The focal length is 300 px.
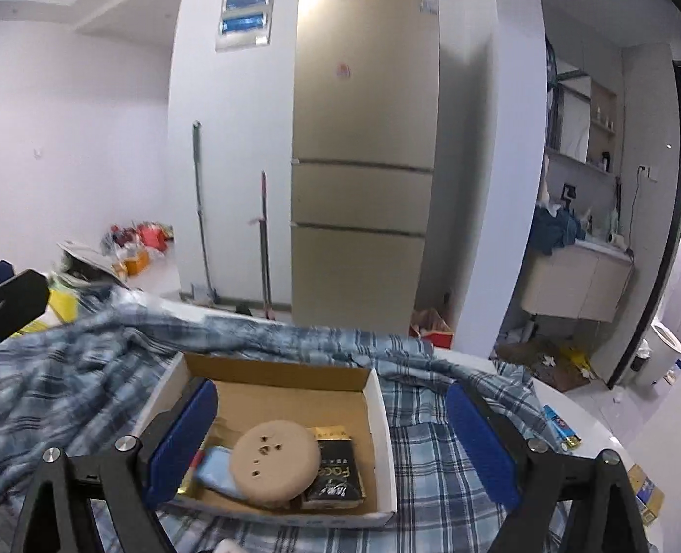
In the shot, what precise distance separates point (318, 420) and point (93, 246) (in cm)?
305.3

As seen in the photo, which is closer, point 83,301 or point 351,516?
point 351,516

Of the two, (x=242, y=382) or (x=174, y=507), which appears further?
(x=242, y=382)

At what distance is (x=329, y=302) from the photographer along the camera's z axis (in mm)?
1263

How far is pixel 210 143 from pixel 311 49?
2.985 ft

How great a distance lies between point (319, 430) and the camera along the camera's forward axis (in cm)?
28.0

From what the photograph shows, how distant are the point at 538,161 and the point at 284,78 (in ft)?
4.24

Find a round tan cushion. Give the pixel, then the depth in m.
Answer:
[275, 465], 0.204 m

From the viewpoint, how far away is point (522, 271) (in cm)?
128.6

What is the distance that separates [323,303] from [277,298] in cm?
62.2

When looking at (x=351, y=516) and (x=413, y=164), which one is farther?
(x=413, y=164)

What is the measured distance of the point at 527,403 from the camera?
0.28 metres

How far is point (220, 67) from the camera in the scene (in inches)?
51.51

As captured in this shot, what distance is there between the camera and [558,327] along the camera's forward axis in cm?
172.2

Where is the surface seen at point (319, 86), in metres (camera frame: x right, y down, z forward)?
(-0.069, -0.683, 0.923)

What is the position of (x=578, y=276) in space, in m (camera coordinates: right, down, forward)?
(1.165, -0.024, 1.136)

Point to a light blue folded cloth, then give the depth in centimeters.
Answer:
[216, 470], 20.9 centimeters

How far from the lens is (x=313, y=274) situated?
121.8cm

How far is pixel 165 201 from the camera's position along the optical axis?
2.94 meters

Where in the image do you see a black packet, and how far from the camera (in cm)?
(335, 475), 20.9 cm
